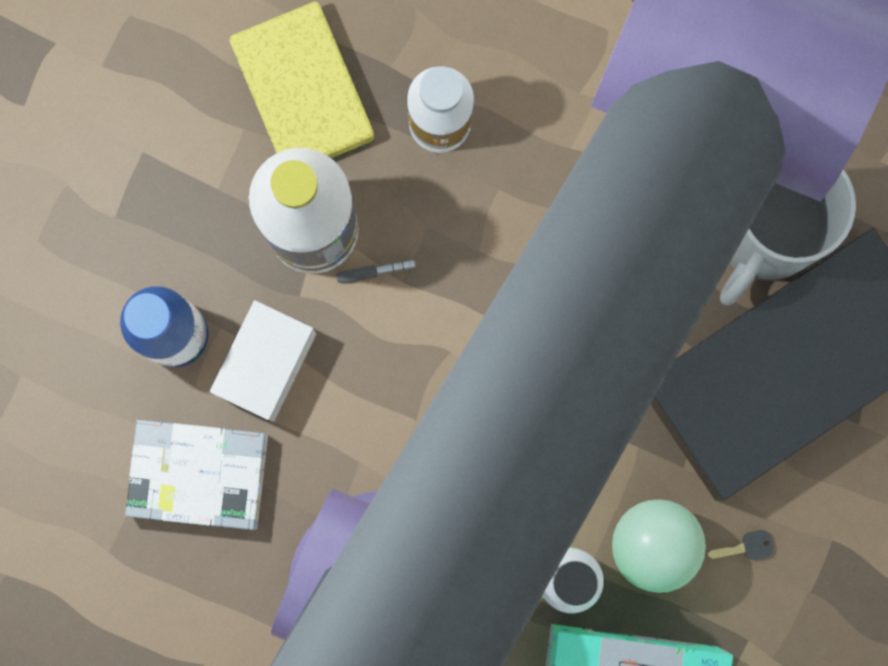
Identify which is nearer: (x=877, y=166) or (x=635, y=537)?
(x=635, y=537)

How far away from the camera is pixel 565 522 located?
0.75m

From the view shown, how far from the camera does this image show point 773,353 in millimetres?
1340

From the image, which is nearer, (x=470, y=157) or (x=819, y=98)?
(x=819, y=98)

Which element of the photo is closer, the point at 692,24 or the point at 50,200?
the point at 692,24

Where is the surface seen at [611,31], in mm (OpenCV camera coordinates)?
(128, -229, 1402)

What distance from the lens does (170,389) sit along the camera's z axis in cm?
137.6

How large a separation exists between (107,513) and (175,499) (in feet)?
0.20

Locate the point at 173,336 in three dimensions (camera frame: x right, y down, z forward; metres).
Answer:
(-0.185, 0.002, 1.265)

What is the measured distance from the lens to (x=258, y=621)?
1361mm

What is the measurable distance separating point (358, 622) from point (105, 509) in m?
0.68

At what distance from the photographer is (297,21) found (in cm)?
137.3

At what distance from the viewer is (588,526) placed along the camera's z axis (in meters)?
1.37

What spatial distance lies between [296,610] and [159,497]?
0.20 meters

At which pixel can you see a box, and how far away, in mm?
[783,370], 1339 mm

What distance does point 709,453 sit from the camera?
133.3 centimetres

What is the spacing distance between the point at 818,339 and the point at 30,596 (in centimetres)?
60.7

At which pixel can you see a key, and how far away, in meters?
(748, 547), 1.366 meters

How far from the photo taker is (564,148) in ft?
4.57
